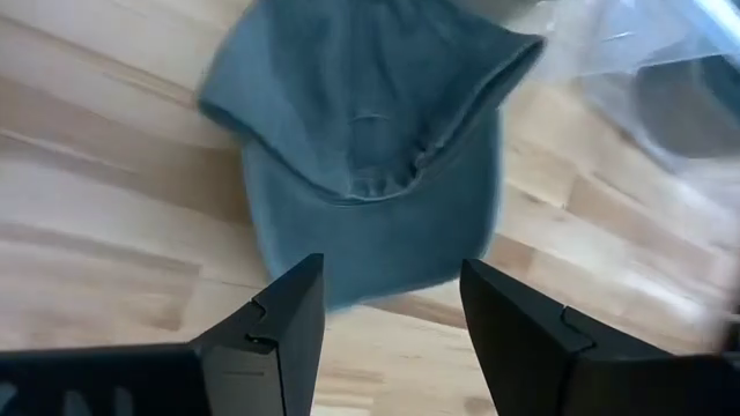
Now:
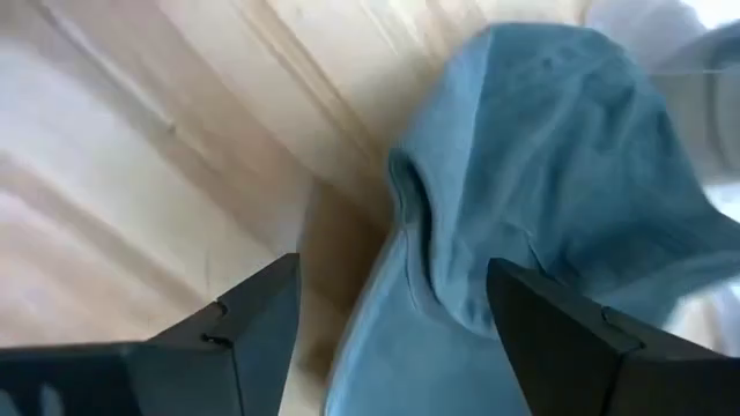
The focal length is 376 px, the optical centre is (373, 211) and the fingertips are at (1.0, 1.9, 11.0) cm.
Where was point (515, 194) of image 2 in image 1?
[354, 94]
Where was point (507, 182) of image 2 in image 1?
[333, 89]
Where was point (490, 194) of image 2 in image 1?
[328, 106]
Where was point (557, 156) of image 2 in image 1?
[376, 52]
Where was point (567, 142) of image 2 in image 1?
[375, 39]
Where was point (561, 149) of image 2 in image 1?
[375, 46]
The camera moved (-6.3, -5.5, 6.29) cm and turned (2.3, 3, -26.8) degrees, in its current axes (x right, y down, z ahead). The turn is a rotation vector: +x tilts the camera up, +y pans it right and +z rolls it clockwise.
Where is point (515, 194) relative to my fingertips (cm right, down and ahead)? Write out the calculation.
Match in image 1: (354, 94)
Lens distortion: small
Corrected for the turn = (354, 94) rotated by (-2.3, -3, 26.8) degrees = (386, 109)
Shift in x = 386 - 515 = -129 px
Pixels from centre = 386 - 373 = 13 px
Depth = (focal length · move right - pixels from centre · move ahead) / shift = (376 · (-6.3) - 13 · 6.29) / (-129) = (-2368.8 - 81.77) / (-129) = -2450.57 / (-129) = 19.0 cm
Right of the camera = (x - centre x) · depth / focal length = (515 - 373) · 19.0 / 376 = 7.2 cm
Down from the camera = (y - centre y) · depth / focal length = (194 - 211) · 19.0 / 376 = -0.9 cm
From the fingertips = (right, down, depth) - fingertips = (7.2, -0.9, 19.0) - (1.0, 1.9, 11.0) = (6.2, -2.8, 8.0) cm
Would closing now pinch that exact spot? no
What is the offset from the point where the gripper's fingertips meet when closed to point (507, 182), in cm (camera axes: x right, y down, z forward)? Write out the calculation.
Match in image 1: (333, 89)
Lens distortion: small
Corrected for the turn = (333, 89) rotated by (-2.3, -3, 26.8) degrees = (370, 95)
Shift in x = 370 - 507 = -137 px
Pixels from centre = 370 - 373 = -3 px
Depth = (focal length · move right - pixels from centre · move ahead) / shift = (376 · (-6.3) - (-3) · 6.29) / (-137) = (-2368.8 - (-18.87)) / (-137) = -2349.93 / (-137) = 17.2 cm
Right of the camera = (x - centre x) · depth / focal length = (507 - 373) · 17.2 / 376 = 6.1 cm
Down from the camera = (y - centre y) · depth / focal length = (182 - 211) · 17.2 / 376 = -1.3 cm
From the fingertips = (right, down, depth) - fingertips = (6.1, -1.3, 17.2) - (1.0, 1.9, 11.0) = (5.1, -3.2, 6.2) cm
Would closing now pinch that exact spot? no
